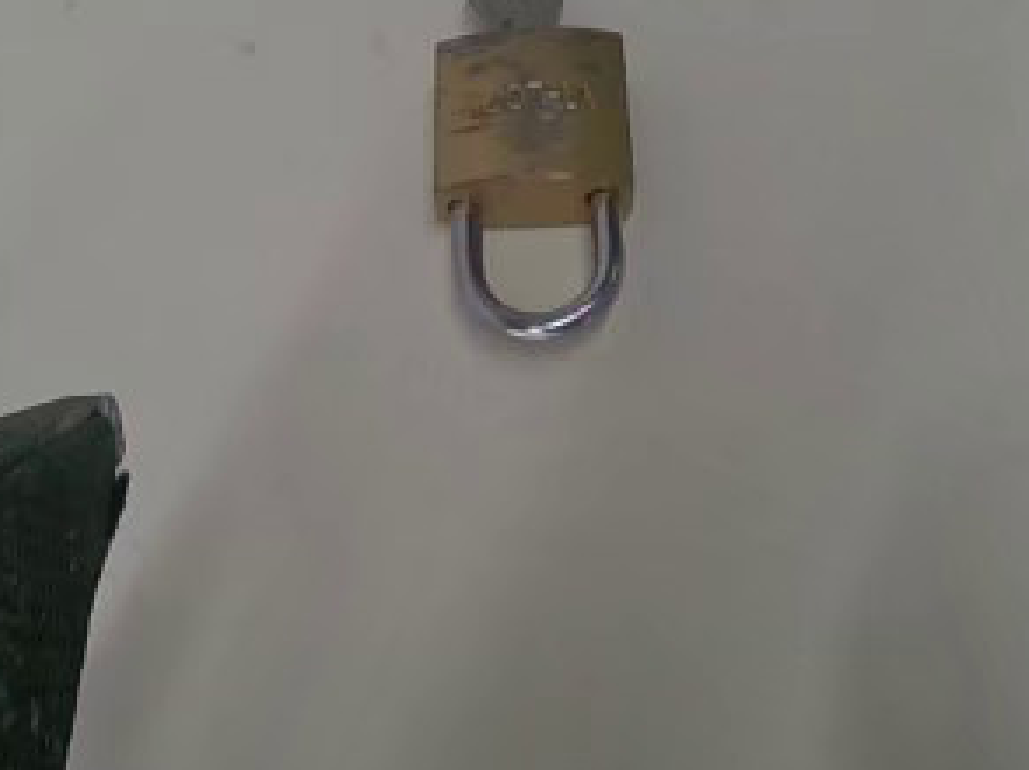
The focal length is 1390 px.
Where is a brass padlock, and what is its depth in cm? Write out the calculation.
Pixel: (530, 92)
Edge pixels: (435, 150), (631, 150)
Size in the image = 631 - 435 = 196 px
Real size: about 2.3 cm
Depth = focal length * real size / size in the image = 1390 * 2.3 / 196 = 16.3 cm
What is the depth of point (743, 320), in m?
0.155
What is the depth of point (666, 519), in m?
0.144
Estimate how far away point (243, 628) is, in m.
0.143
